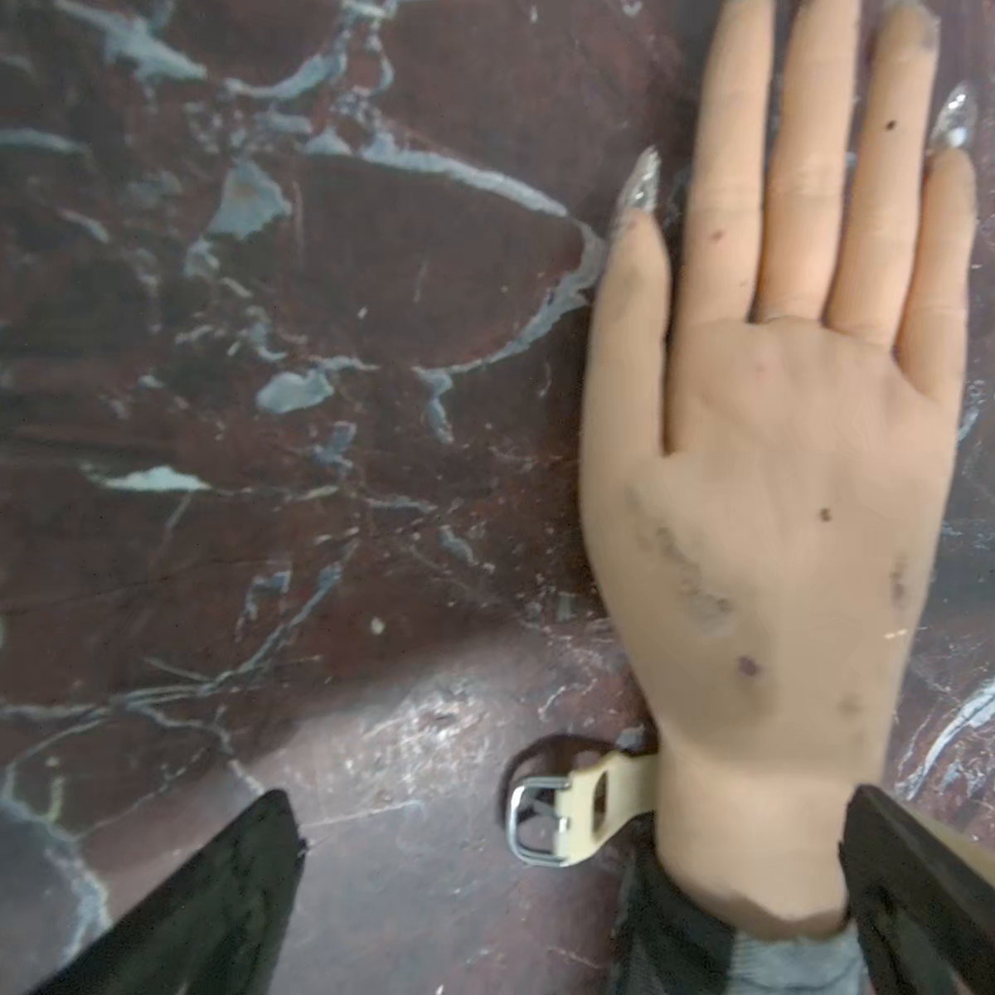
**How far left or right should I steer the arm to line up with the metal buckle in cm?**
Looks like 0.8 cm left.

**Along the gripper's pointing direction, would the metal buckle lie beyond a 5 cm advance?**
No

